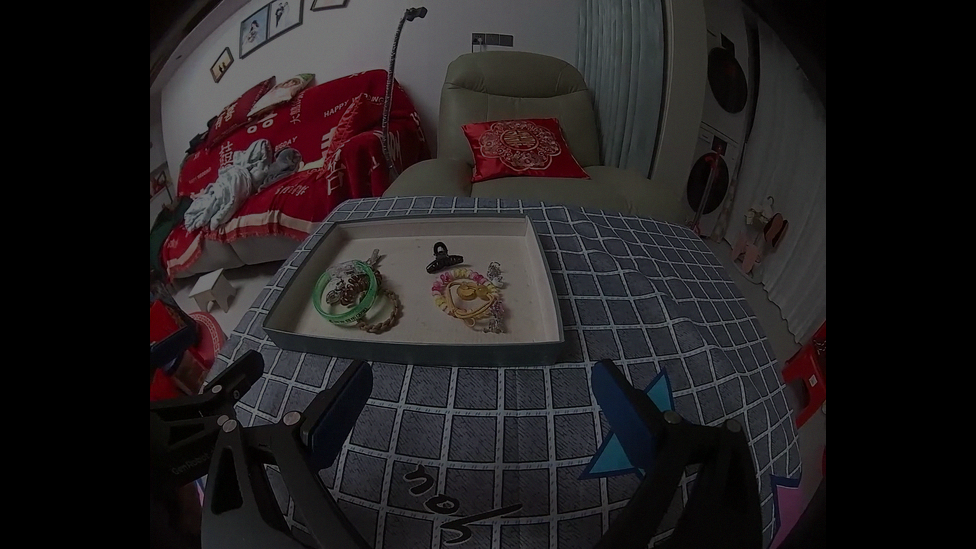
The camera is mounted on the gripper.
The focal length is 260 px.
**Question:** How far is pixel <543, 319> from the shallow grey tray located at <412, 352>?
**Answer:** 0.129 m

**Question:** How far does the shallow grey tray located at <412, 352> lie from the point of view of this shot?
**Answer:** 0.200 m

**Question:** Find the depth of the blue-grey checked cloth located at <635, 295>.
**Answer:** 0.277 m

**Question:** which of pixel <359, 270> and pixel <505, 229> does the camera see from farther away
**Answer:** Pixel <505, 229>

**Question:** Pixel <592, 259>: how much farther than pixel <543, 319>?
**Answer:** 0.076 m

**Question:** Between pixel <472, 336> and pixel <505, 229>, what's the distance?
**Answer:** 0.181 m

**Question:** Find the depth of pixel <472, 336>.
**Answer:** 0.237 m

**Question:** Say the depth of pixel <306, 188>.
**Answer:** 0.845 m

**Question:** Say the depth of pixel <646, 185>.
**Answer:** 0.771 m

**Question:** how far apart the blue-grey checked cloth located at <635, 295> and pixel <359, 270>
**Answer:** 0.326 m

